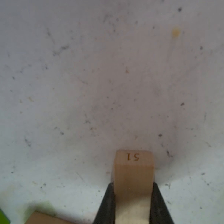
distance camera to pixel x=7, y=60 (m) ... 0.08
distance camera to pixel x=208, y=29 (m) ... 0.06
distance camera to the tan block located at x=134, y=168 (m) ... 0.07
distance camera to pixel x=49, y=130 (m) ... 0.09
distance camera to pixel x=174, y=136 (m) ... 0.08
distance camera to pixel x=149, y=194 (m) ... 0.07
